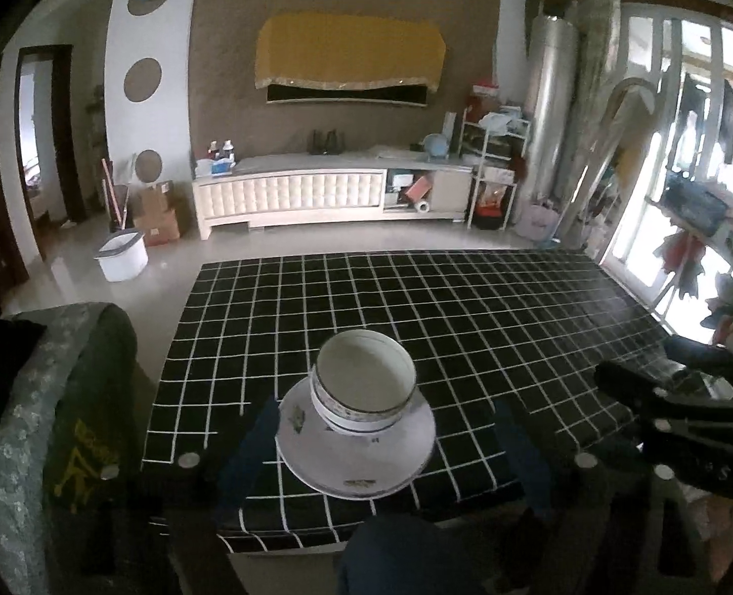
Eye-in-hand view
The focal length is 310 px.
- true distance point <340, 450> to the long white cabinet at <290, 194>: 157.8 cm
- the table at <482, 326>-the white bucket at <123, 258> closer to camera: the table
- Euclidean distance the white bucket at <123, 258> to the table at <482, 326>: 164.5 cm
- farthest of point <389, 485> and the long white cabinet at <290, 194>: the long white cabinet at <290, 194>
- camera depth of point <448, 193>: 177.1 cm
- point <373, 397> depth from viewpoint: 23.8 cm
